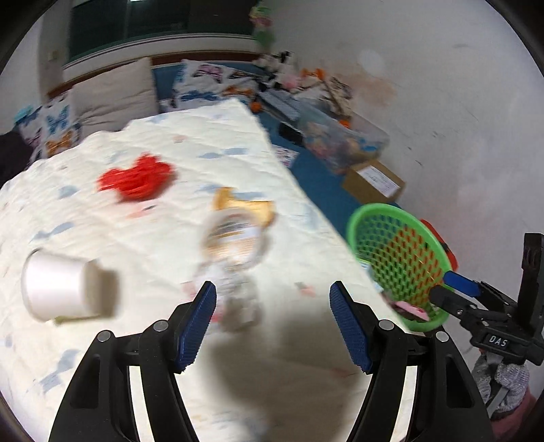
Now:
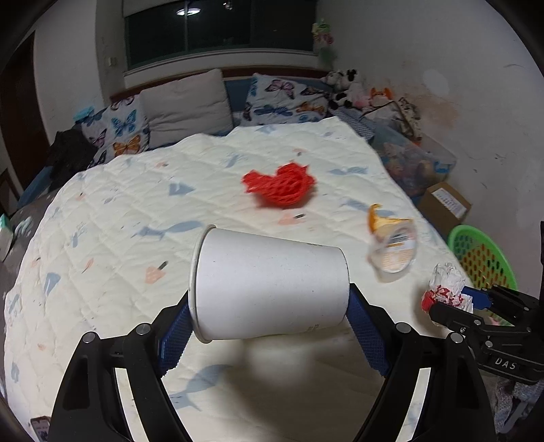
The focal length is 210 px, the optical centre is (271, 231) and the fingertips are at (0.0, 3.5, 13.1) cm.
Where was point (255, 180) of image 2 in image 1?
[113, 177]
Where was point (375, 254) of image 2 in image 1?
[206, 246]
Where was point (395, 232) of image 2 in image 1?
[221, 221]
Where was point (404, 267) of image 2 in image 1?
[249, 258]
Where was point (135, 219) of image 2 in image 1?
[33, 225]
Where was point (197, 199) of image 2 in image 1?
[77, 199]
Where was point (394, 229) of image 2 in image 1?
[219, 218]
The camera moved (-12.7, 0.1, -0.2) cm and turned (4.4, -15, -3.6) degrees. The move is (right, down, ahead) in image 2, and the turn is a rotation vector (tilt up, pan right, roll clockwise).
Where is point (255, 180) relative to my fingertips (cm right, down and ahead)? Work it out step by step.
Match in image 1: (113, 177)
Lens distortion: too large to triangulate
Depth by eye: about 26.2 cm
Right of the camera = (x - centre x) * depth / focal length = (255 - 271) * 26.2 / 210 = -2.0 cm
Down from the camera = (y - centre y) * depth / focal length = (180 - 231) * 26.2 / 210 = -6.4 cm
Offset = (right, down, depth) - fingertips = (-2.0, -6.4, 26.2) - (0.0, 3.5, 13.1) = (-2.0, -9.9, 13.1) cm
Would the fingertips close on that exact spot? no
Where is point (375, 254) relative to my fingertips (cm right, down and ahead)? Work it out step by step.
Match in image 1: (206, 246)
Lens distortion: too large to triangulate
Depth by eye: about 21.9 cm
Right of the camera: about 12.0 cm
Down from the camera: about 2.7 cm
Offset = (right, down, depth) - fingertips = (12.0, 2.7, 21.9) - (0.0, 3.5, 13.1) = (12.0, -0.8, 8.8) cm
Would the fingertips close on that exact spot? no
